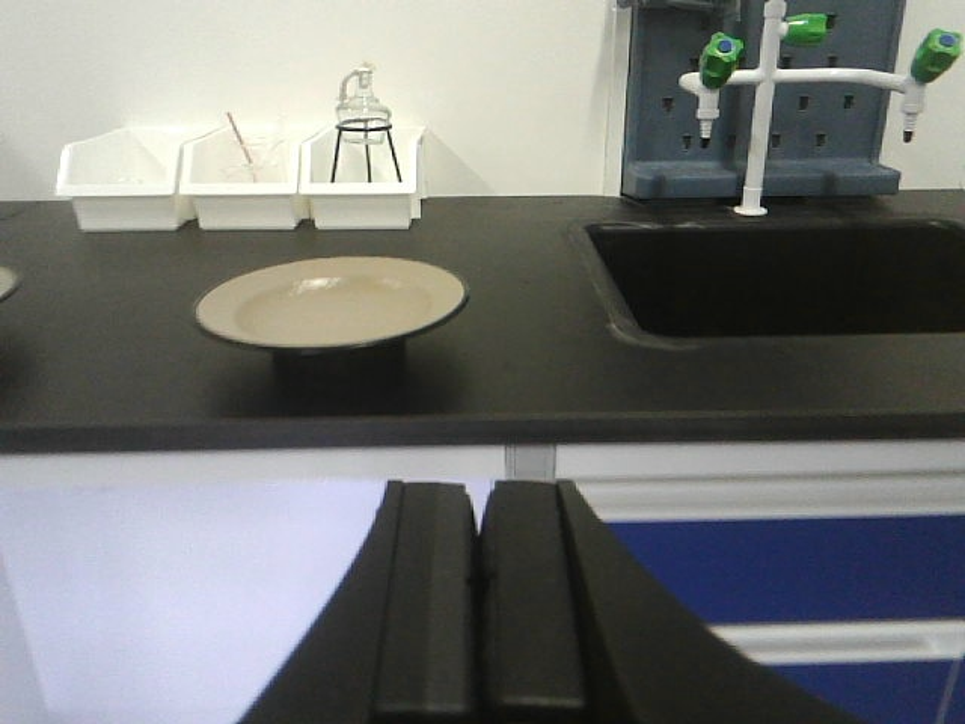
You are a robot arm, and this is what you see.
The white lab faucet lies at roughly 81.6 centimetres from the camera.
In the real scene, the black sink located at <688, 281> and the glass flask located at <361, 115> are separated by 51.5 centimetres, point to point.
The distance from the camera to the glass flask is 104.6 centimetres.
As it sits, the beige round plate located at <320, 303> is 5.1 centimetres tall.
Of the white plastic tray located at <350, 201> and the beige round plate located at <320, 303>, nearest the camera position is the beige round plate.
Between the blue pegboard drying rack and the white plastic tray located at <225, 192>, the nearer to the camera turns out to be the white plastic tray.
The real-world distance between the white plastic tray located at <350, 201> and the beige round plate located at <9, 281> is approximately 43.7 centimetres.
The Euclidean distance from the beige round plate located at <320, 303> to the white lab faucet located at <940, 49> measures 71.4 centimetres.
